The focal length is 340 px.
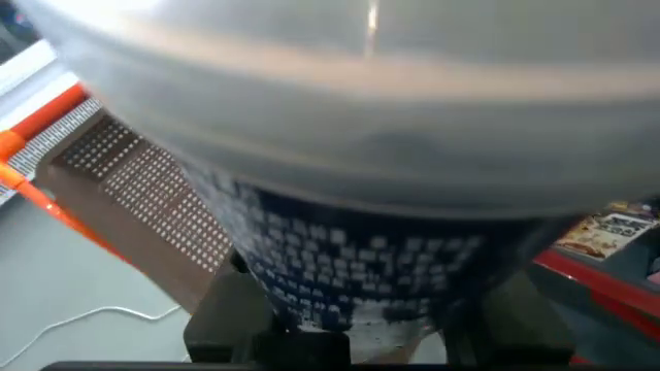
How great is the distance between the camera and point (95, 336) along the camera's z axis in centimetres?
120.7

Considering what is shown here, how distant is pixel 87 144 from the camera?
0.511m

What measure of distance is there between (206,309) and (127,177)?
20.60 inches

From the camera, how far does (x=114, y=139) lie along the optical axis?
526mm

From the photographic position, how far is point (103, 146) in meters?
0.519

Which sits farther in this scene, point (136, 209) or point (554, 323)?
point (136, 209)

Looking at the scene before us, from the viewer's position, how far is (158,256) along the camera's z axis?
411 millimetres

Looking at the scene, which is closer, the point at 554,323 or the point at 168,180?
the point at 554,323

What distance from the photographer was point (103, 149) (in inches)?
20.40

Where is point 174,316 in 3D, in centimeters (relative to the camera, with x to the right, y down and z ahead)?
(-54.7, 44.8, 119.5)

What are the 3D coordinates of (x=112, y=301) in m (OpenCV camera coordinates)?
(-0.807, 0.415, 1.255)

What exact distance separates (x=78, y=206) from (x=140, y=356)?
0.950m

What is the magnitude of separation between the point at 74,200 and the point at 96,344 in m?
1.044

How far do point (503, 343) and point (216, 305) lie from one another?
6.0 centimetres

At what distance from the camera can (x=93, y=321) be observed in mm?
1227

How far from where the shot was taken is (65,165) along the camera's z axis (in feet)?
1.633

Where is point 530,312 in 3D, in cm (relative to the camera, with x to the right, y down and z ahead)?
(4.2, 2.6, 7.0)

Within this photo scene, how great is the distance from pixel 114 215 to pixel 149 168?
0.095 meters

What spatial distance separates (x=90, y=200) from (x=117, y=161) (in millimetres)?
82

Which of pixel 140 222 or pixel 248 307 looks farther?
pixel 140 222

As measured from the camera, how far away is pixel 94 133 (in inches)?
20.29
